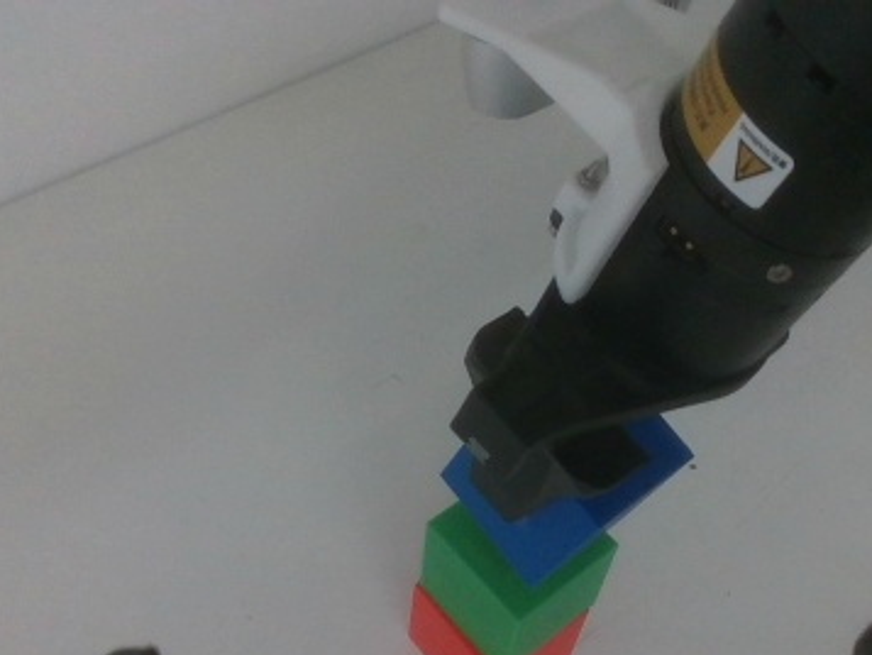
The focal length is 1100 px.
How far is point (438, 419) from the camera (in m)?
0.572
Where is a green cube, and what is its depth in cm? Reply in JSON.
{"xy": [509, 614], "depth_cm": 38.1}
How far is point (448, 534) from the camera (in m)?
0.392
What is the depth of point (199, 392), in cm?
57.6
